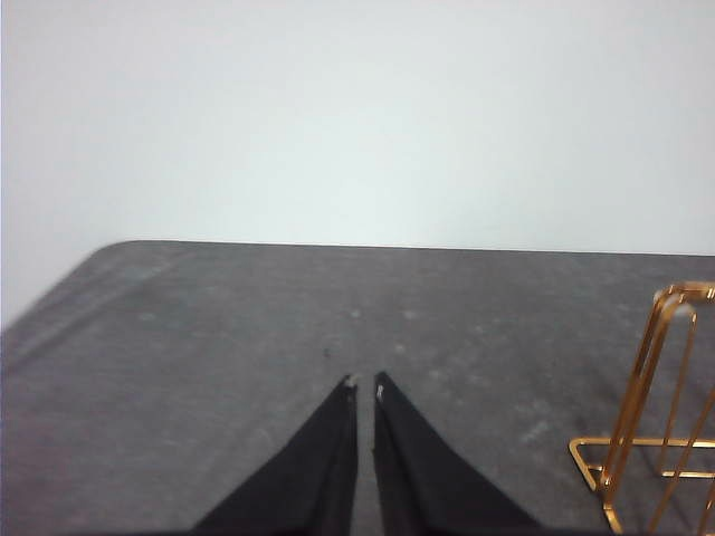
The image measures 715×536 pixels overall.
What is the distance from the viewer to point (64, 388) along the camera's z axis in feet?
1.546

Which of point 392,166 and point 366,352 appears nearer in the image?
point 366,352

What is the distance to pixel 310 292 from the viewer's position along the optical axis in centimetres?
65.2

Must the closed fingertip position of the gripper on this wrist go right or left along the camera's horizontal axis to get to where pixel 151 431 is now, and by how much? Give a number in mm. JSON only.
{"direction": "left", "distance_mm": 179}

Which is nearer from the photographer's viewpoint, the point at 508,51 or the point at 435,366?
the point at 435,366

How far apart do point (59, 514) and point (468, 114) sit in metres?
0.634

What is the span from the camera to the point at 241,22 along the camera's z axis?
2.159 ft

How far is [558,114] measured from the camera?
0.708 metres

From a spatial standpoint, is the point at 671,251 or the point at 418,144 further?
the point at 671,251

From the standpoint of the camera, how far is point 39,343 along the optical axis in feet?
1.746

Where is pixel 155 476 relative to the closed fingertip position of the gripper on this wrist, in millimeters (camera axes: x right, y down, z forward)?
(-159, 127, 261)

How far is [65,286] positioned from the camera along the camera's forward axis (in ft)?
2.117

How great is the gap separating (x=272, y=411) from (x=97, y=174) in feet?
1.631

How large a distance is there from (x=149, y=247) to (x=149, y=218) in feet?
0.147

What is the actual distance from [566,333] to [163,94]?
605 millimetres

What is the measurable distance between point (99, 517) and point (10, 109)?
60.7 centimetres

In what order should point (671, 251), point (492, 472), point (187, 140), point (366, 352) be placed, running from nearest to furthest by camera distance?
point (492, 472) → point (366, 352) → point (187, 140) → point (671, 251)

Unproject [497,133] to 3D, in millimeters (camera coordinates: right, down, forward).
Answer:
(187, -191, 720)

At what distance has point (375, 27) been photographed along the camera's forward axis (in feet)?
2.171

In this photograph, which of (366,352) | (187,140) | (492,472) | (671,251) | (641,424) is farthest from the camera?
(671,251)

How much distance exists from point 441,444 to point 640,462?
0.404m

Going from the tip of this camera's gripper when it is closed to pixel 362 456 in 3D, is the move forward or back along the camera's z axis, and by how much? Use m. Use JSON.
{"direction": "forward", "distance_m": 0.286}

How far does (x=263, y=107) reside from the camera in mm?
704

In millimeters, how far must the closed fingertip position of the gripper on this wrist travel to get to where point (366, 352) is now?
418

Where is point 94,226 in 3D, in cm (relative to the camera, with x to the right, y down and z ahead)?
(-41.1, -6.4, 77.4)

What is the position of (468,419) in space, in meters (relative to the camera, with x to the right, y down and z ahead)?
(0.091, 0.134, 0.449)

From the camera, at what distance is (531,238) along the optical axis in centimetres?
79.3
